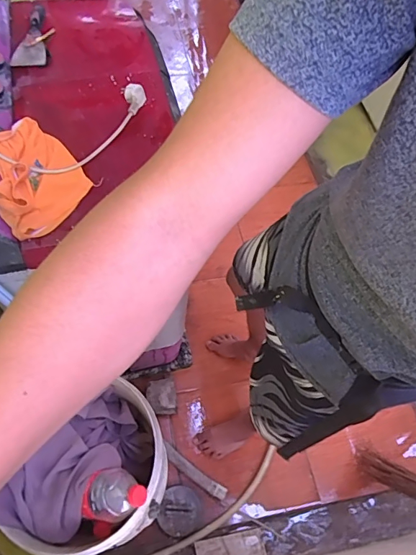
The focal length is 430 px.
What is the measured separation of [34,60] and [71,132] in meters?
0.232

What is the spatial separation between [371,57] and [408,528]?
1515 millimetres

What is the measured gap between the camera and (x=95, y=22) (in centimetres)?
97.6

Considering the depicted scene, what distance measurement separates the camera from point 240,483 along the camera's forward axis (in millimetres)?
1337

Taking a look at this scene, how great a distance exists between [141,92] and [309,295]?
1.779 feet

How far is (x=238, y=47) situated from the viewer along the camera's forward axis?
0.212 meters

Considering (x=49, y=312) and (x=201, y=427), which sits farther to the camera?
(x=201, y=427)

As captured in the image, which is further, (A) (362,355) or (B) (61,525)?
(B) (61,525)

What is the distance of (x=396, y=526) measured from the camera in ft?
4.378

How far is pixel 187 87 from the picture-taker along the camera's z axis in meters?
2.330

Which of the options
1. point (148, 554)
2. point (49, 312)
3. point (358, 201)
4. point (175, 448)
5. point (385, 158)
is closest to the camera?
point (49, 312)

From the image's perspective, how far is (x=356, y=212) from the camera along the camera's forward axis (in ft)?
1.110

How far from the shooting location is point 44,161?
0.751 metres

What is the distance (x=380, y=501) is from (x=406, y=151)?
4.594ft

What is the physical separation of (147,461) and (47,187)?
620mm

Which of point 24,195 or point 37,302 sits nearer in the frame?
point 37,302

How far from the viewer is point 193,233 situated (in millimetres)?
242

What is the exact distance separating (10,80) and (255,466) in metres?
1.245

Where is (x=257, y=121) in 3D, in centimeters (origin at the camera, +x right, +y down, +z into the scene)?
(2.4, -7.7, 21.2)

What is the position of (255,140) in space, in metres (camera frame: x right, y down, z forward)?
(0.024, -0.069, 0.216)

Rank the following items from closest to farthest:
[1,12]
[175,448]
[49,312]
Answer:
1. [49,312]
2. [1,12]
3. [175,448]

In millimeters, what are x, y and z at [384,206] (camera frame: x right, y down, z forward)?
(123, -50, 305)

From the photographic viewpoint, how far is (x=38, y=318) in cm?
21.8
